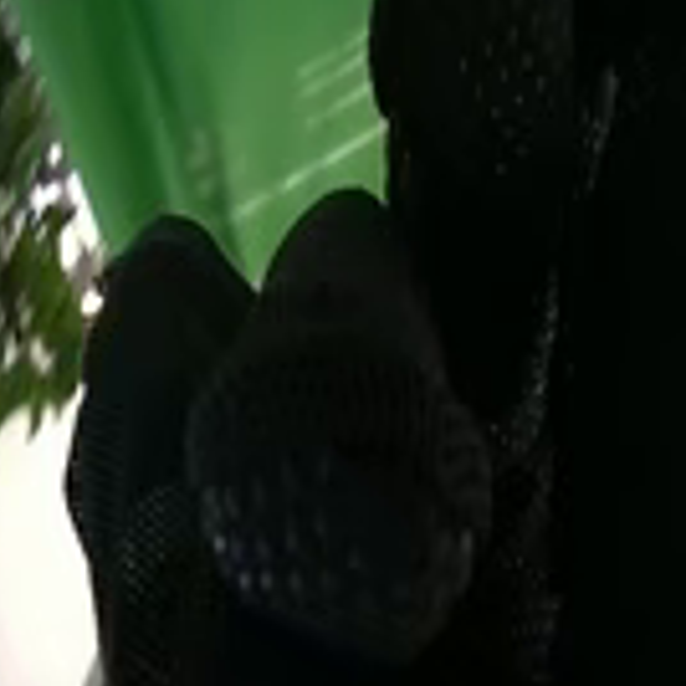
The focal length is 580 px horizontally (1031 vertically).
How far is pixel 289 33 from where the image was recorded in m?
1.319

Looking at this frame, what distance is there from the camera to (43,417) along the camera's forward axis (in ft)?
9.679

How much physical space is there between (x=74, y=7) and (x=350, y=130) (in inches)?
25.27

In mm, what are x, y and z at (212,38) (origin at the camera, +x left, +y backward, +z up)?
(293, -1336, 391)

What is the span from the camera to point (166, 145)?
1427 mm

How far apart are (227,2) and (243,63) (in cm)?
8.2

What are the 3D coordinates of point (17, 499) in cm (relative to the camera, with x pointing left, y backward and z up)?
(159.5, -310.5, -42.8)

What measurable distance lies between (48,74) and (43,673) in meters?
2.263

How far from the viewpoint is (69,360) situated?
115.35 inches

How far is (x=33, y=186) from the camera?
9.486ft

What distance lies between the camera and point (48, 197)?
293.3 cm

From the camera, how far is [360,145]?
137.9 cm

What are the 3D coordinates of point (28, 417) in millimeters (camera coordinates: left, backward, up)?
(1492, -2979, -193)

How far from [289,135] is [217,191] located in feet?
0.627

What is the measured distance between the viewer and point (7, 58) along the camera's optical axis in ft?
8.950

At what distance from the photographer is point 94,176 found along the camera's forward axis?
1.427m
